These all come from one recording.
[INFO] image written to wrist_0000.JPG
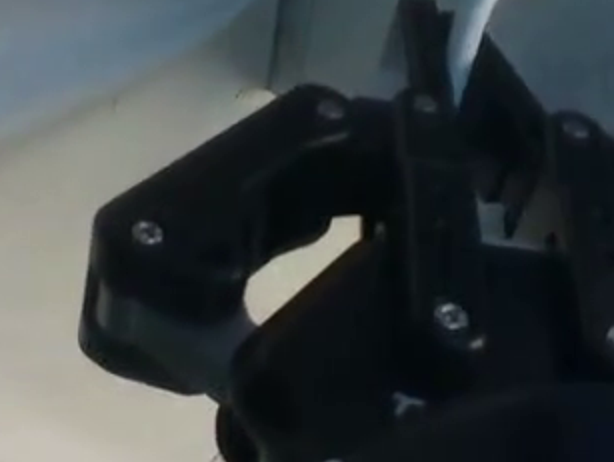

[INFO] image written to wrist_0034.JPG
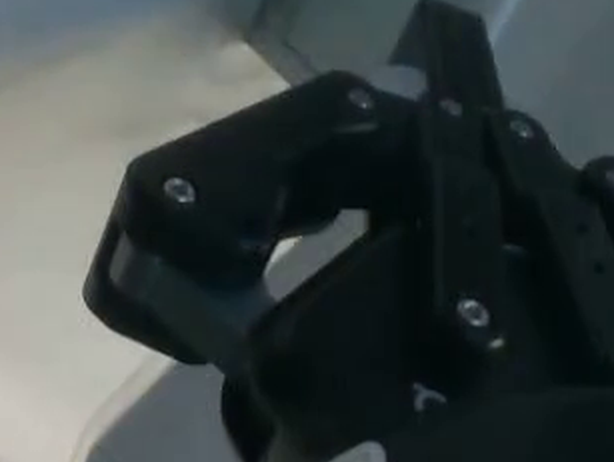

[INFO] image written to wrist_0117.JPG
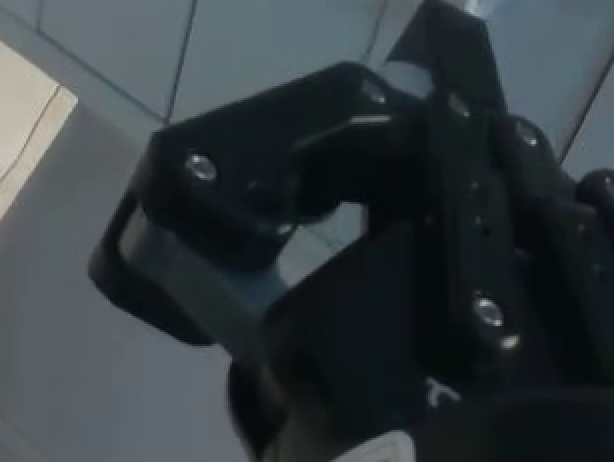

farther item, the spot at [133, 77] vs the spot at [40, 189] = the spot at [40, 189]
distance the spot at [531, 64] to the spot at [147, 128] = 18.7cm
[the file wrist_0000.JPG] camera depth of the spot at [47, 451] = 66.6cm
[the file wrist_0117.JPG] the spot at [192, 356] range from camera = 133.6cm
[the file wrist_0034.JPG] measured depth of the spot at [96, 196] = 60.4cm
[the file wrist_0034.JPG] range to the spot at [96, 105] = 55.4cm
